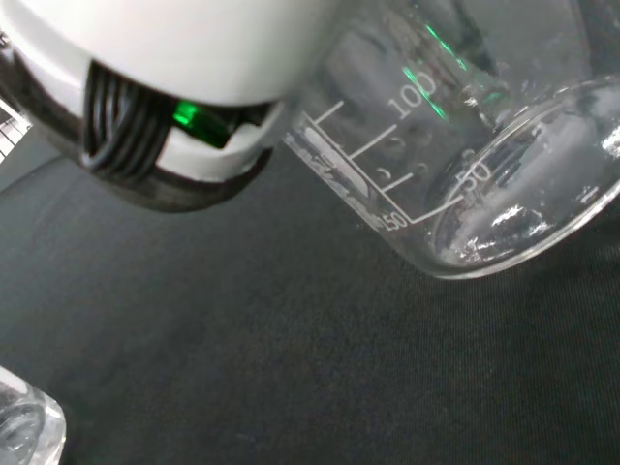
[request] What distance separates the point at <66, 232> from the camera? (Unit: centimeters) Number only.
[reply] 38.9
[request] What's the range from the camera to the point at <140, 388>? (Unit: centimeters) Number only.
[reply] 22.1
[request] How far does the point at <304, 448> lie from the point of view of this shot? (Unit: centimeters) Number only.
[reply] 15.9
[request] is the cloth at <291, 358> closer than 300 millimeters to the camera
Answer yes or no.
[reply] yes
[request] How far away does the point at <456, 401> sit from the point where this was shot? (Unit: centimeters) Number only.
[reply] 14.2
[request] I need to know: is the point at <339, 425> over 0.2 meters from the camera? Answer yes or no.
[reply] no
